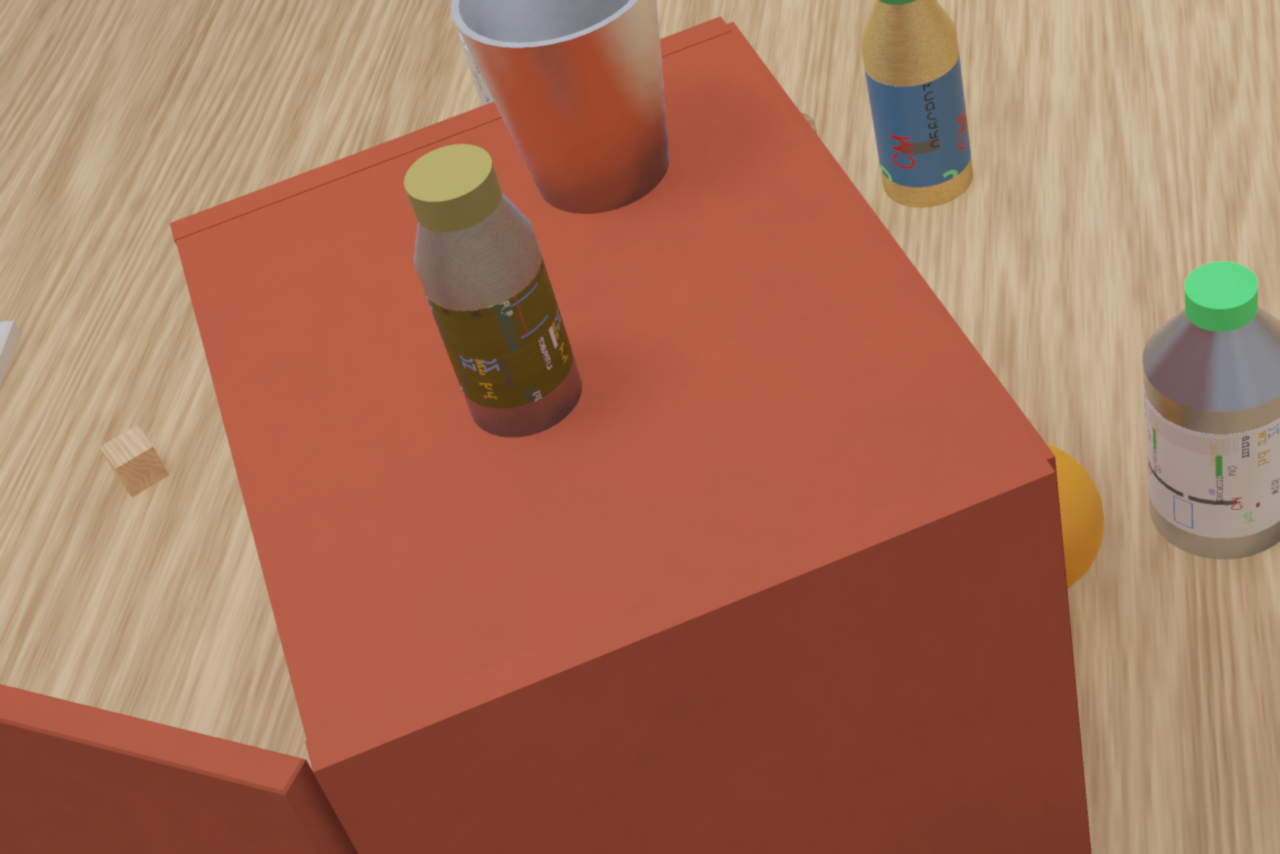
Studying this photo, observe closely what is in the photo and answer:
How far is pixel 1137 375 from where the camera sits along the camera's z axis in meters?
0.999

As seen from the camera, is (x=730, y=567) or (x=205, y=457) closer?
(x=730, y=567)

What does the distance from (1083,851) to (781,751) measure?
0.177 m

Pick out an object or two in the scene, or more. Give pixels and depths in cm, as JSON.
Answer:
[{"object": "bottle", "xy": [490, 295], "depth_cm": 66.1}]

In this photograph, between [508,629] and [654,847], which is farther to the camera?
[654,847]

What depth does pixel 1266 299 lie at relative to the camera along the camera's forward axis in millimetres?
1018

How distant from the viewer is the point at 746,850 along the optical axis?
2.363 ft

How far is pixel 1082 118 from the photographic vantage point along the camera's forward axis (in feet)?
3.783

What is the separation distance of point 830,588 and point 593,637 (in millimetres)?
79

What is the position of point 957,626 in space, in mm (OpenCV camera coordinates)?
(109, 68, 677)

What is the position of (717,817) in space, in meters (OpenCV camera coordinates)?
(0.028, 0.139, 0.702)

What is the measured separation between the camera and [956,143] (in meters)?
1.103

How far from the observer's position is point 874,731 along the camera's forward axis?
700mm

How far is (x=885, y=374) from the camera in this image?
2.268 feet

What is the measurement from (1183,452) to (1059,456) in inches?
2.12

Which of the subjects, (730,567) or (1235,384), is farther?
(1235,384)

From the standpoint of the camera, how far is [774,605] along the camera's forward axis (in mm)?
639

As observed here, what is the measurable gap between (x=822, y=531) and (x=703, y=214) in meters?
0.179
